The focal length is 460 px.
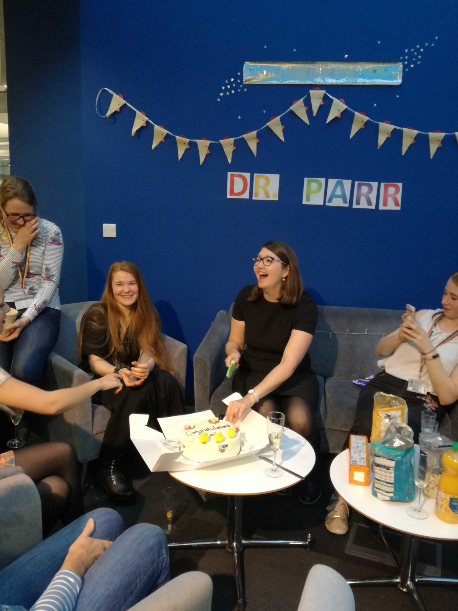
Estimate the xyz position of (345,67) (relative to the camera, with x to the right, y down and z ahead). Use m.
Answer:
(0.76, -1.55, 2.99)

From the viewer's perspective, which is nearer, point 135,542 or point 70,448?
point 135,542

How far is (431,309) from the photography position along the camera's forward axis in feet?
8.82

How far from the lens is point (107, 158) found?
11.4ft

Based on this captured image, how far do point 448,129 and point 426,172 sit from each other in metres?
0.29

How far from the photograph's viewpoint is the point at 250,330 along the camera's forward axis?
2621mm

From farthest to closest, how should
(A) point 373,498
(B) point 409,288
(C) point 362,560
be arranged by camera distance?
1. (B) point 409,288
2. (C) point 362,560
3. (A) point 373,498

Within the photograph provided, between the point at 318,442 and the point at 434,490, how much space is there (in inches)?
32.2

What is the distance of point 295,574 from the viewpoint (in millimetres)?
1914

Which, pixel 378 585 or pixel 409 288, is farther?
pixel 409 288

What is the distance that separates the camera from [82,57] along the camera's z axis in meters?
3.37

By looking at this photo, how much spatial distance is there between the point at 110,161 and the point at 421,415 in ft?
8.98

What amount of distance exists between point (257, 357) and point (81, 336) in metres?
1.02

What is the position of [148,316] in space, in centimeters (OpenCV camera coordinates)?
(-48, 7, 274)

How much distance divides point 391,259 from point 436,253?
0.29 metres

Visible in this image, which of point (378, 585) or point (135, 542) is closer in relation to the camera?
point (135, 542)

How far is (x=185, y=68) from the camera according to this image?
3.24 m

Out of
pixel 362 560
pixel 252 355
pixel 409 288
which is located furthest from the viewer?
pixel 409 288

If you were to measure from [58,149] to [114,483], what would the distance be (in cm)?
249

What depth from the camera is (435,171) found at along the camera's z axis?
3.02 meters

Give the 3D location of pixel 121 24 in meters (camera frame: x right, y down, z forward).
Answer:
(-0.77, -2.00, 3.27)

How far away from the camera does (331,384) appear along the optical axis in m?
2.87

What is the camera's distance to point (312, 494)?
2388 mm
